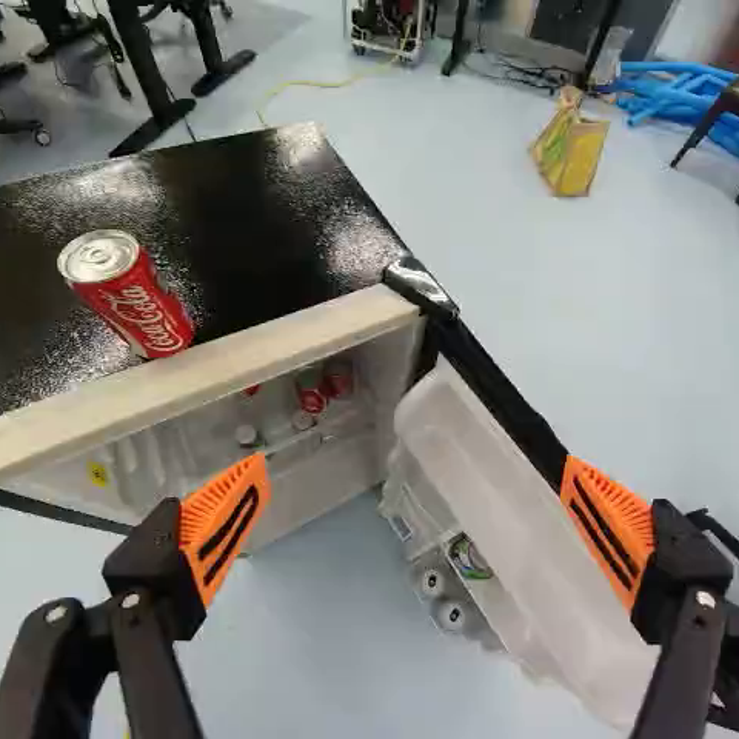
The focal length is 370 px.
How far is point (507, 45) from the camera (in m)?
2.680
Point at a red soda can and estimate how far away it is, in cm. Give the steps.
Pixel: (103, 265)
Edge pixels: (103, 318), (153, 269)
Span in the image = sqrt((153 - 103)^2 + (318 - 269)^2) = 70 px
Real span ≈ 5.5 cm
Distance = focal length * real span / span in the image = 370 * 5.5 / 70 = 29.1 cm
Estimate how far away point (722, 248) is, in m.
1.924
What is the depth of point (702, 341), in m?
1.573
